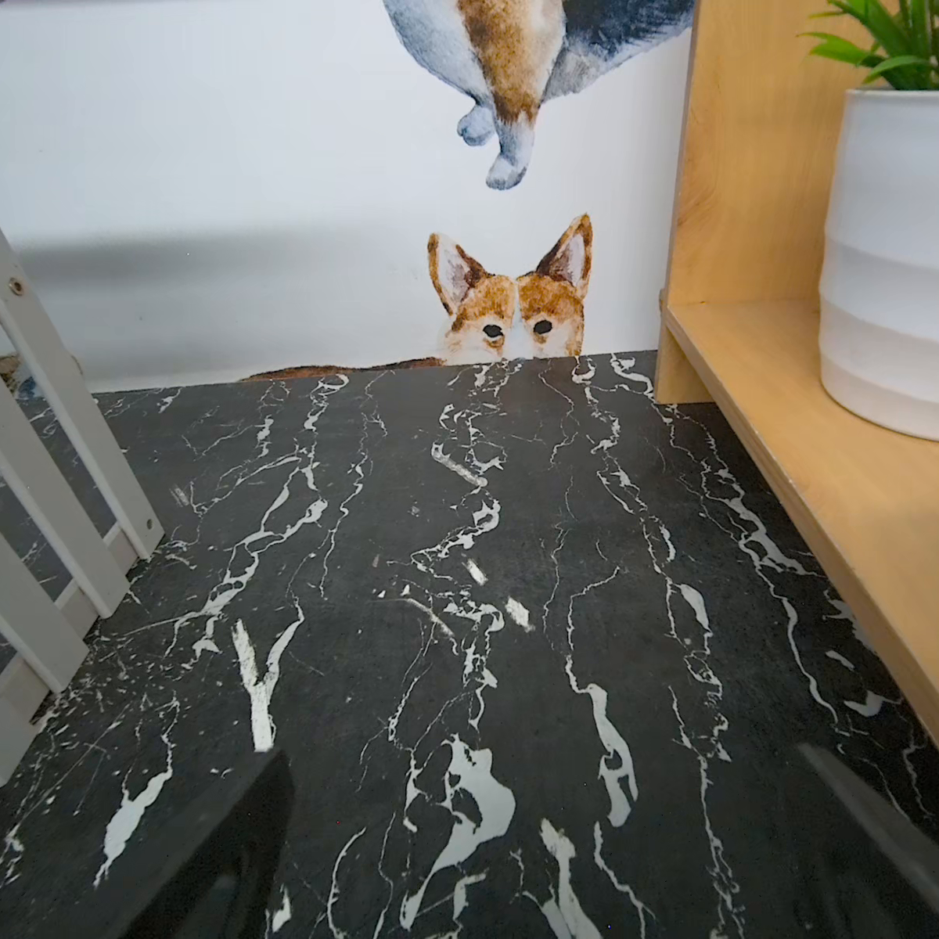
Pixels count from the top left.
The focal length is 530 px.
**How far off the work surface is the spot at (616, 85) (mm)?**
189 mm

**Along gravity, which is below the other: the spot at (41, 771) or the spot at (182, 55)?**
The spot at (41, 771)

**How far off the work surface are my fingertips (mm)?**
105 mm

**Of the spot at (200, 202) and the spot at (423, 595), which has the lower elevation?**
The spot at (423, 595)

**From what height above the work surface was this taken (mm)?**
202 mm

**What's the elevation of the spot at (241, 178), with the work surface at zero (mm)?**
142 mm

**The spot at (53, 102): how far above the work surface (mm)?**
193 mm

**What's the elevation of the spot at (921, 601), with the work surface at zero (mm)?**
76 mm

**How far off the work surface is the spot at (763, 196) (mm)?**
136 mm

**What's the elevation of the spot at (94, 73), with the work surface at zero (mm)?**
208 mm

